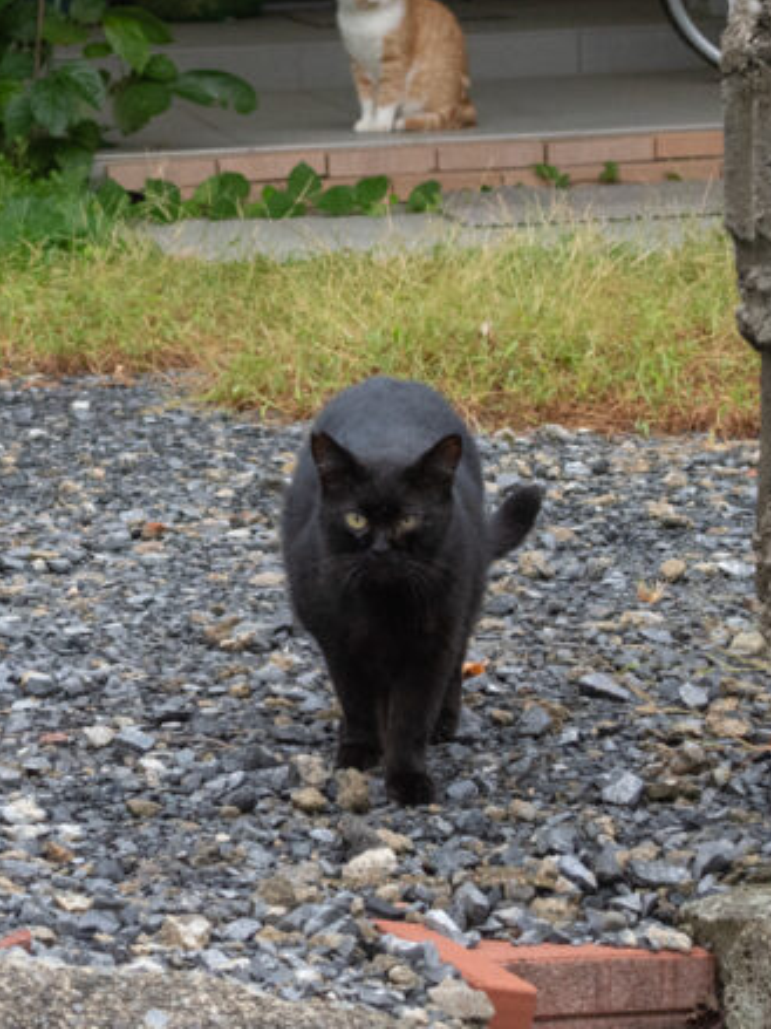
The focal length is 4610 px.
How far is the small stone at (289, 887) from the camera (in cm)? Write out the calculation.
Edges: (256, 892), (321, 881)
Actual span: about 7.8 cm
Apparent span = sqrt((321 - 256)^2 + (892 - 881)^2) = 66 px
Depth = focal length * actual span / apparent span = 4610 * 7.8 / 66 = 544.8 cm
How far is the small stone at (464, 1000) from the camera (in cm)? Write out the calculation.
Edges: (429, 989), (488, 1024)
Actual span: about 7.3 cm
Apparent span = sqrt((488 - 429)^2 + (1024 - 989)^2) = 69 px
Depth = focal length * actual span / apparent span = 4610 * 7.3 / 69 = 487.7 cm
